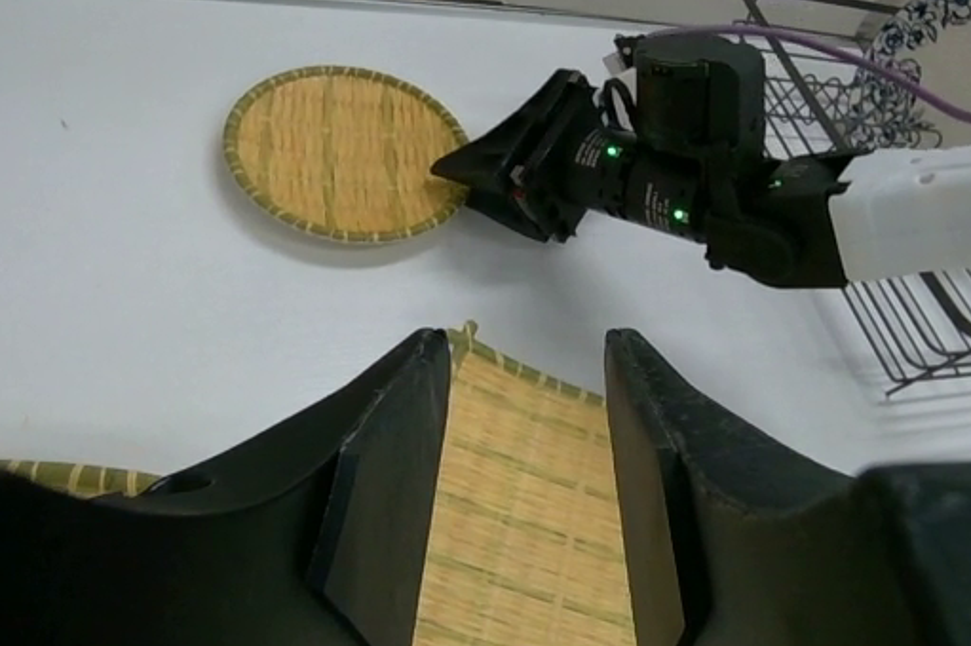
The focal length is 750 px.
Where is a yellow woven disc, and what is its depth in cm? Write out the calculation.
Pixel: (333, 145)
Edge pixels: (225, 147), (434, 160)
Apparent size = sqrt((434 - 225)^2 + (160 - 147)^2) = 209 px
True size: about 14.6 cm
Depth = focal length * true size / apparent size = 750 * 14.6 / 209 = 52.4 cm
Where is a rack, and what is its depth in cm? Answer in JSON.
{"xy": [909, 323], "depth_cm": 63.4}
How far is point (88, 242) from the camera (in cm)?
44.4
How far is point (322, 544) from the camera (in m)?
0.071
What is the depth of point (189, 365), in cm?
41.6
